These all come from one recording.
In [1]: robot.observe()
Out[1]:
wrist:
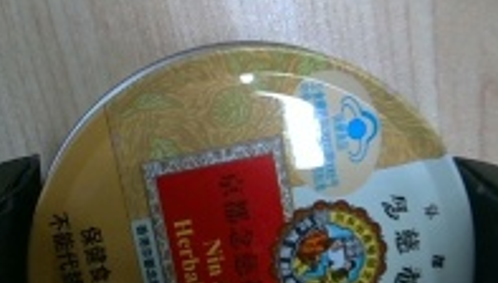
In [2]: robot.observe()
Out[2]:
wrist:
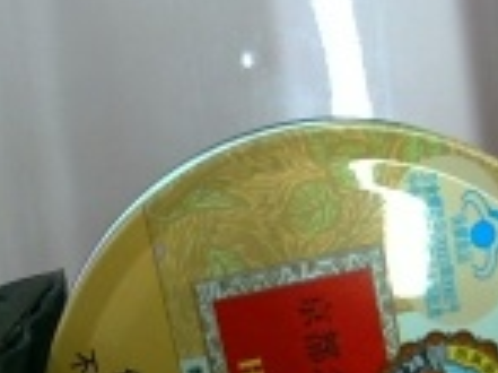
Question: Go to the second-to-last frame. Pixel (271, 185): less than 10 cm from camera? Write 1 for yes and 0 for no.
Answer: 1

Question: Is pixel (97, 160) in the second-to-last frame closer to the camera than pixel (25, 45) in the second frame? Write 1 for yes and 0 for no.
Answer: 1

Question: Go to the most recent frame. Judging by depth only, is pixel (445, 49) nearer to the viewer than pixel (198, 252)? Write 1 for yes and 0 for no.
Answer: 0

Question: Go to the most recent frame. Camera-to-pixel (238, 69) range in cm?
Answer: 18.6

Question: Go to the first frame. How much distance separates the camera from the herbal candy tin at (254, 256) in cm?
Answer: 7.8

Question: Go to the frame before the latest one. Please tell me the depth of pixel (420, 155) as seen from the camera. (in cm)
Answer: 7.7

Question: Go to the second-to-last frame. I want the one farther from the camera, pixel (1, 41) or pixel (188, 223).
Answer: pixel (1, 41)

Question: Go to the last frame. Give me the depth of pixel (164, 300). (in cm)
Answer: 7.5

